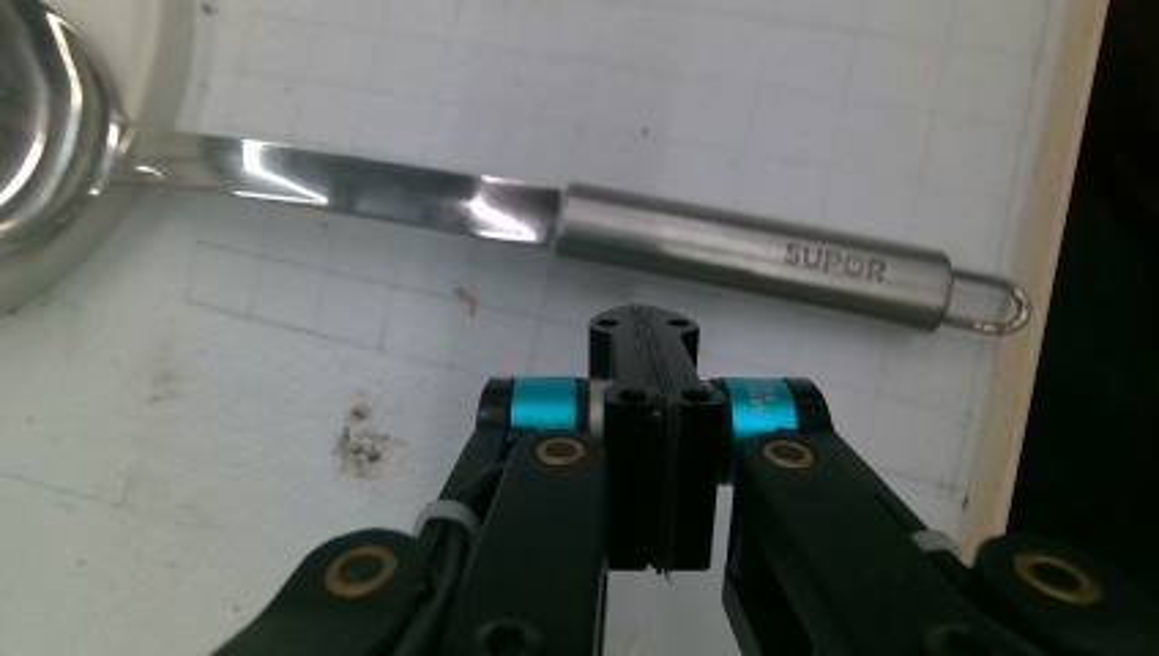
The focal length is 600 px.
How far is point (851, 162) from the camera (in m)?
0.17
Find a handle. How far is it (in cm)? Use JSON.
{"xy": [750, 252], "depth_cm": 15.3}
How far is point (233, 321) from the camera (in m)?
0.19
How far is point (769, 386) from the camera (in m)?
0.08
